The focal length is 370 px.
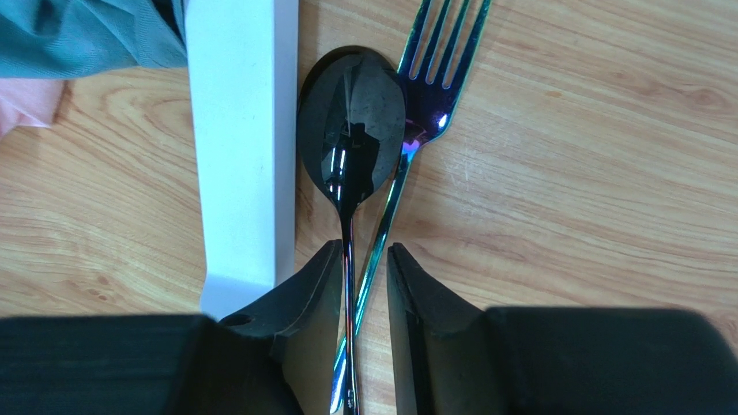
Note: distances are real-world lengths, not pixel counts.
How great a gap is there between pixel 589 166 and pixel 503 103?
0.134 ft

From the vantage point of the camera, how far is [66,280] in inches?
7.47

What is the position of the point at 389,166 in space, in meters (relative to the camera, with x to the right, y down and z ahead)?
(0.009, -0.014, 0.134)

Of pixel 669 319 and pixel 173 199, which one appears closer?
pixel 669 319

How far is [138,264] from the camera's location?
0.180m

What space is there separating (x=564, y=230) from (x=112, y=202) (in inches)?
7.72

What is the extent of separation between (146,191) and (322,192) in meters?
0.084

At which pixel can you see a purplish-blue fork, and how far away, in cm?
(441,69), 12.9 cm

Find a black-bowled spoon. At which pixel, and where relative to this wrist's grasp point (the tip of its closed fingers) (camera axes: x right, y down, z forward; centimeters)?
(351, 121), offset (-0.4, -4.7, -2.1)

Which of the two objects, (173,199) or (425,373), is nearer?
(425,373)

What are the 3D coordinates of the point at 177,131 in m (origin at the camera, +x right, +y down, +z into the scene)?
(-0.076, -0.030, 0.150)

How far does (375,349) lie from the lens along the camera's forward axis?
7.25 inches

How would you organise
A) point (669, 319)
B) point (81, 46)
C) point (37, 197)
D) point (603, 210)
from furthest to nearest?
1. point (37, 197)
2. point (603, 210)
3. point (81, 46)
4. point (669, 319)

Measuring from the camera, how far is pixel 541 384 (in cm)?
3.0

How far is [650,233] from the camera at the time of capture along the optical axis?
0.145 meters

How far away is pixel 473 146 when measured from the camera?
140mm

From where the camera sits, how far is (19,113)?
144mm

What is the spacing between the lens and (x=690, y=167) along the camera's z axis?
134 mm

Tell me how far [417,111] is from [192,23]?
77mm
